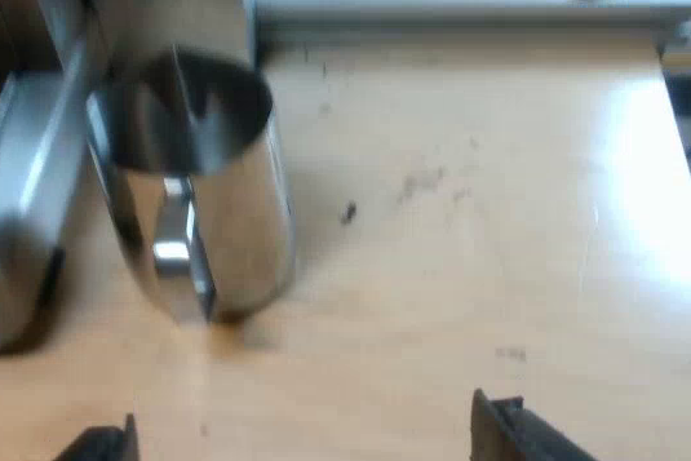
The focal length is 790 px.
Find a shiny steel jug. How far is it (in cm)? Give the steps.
Position in the image: (184, 138)
Edge pixels: (107, 197), (282, 169)
Size in pixels = sqrt((282 - 107)^2 + (197 - 169)^2) = 177 px
Physical size ≈ 6.9 cm
Distance = focal length * physical size / size in pixels = 790 * 6.9 / 177 = 30.8 cm
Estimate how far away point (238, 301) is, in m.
0.340
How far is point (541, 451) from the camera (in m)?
0.099
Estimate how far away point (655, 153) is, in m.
0.391
